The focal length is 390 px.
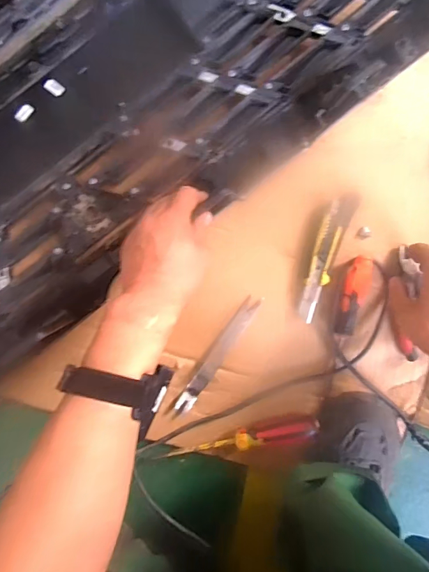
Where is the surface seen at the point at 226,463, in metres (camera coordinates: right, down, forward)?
(0.020, 0.244, 0.551)

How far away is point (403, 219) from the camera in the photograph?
19.90 inches

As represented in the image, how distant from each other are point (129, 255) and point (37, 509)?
0.678 ft

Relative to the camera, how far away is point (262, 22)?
1.458ft

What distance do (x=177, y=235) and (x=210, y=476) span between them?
14.25 inches

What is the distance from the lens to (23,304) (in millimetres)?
515

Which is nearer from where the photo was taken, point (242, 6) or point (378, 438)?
point (242, 6)

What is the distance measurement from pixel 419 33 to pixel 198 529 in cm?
68.1

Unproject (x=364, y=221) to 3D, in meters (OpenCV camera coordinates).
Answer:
(0.201, -0.085, 0.504)

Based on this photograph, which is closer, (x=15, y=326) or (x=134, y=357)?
(x=134, y=357)

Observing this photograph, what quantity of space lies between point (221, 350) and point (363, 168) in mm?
303

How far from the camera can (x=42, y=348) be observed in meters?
0.50

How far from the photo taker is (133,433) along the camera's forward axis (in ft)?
1.05

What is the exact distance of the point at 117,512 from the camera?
302mm

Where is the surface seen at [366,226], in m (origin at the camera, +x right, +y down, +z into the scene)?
(0.204, -0.079, 0.504)

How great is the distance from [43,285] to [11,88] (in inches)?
9.31

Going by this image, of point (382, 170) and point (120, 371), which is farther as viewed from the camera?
point (382, 170)

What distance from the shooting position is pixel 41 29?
47.2 centimetres

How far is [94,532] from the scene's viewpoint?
28.4cm

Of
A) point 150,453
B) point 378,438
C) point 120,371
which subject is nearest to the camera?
point 120,371

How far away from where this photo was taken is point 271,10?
0.44 meters

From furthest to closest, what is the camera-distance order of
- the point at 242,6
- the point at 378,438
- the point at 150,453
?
1. the point at 150,453
2. the point at 378,438
3. the point at 242,6

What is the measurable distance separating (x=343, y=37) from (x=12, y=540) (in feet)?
1.83
